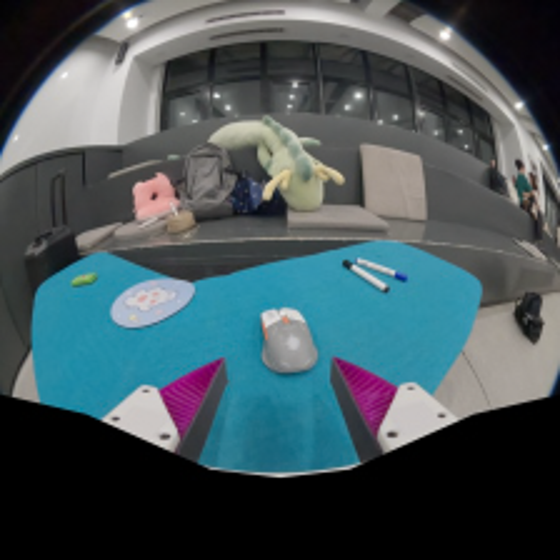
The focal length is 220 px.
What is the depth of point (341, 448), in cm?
16.1
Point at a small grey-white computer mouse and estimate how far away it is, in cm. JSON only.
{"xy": [288, 346], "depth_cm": 25.7}
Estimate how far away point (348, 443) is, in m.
0.165
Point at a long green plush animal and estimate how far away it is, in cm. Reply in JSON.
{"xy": [301, 178], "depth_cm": 90.9}
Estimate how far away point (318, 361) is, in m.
0.272
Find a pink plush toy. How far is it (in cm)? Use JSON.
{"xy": [153, 196], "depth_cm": 115.6}
